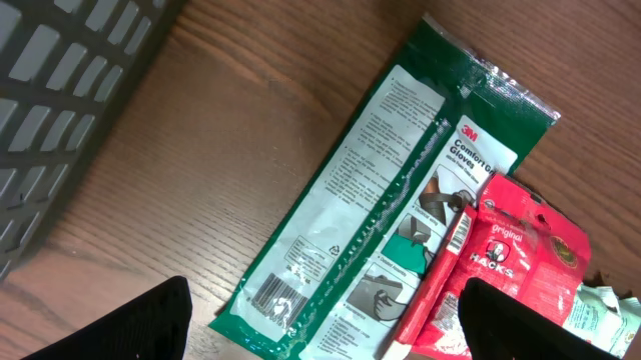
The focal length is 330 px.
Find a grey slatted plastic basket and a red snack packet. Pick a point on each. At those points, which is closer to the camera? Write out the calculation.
Grey slatted plastic basket: pixel (81, 44), depth ~ 16.2 cm
Red snack packet: pixel (526, 251), depth ~ 24.8 cm
Compare the depths: 16.2 < 24.8
Closer: grey slatted plastic basket
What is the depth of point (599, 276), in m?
0.296
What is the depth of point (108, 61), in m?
0.192
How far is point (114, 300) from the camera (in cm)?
26.6
